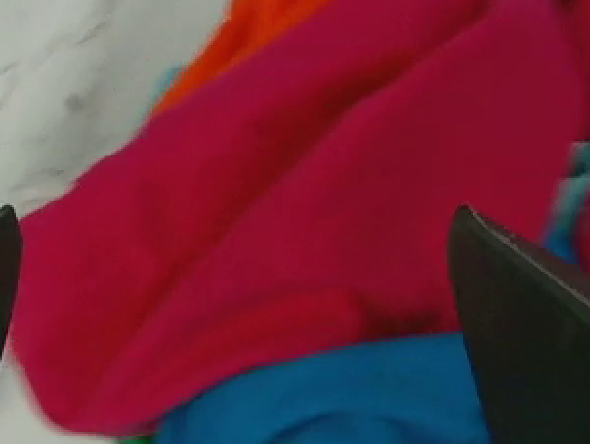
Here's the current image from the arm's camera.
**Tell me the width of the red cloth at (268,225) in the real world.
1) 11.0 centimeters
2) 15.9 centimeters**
1)

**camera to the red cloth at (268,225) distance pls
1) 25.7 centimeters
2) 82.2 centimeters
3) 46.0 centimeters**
1)

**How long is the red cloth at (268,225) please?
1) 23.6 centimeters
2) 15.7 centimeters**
1)

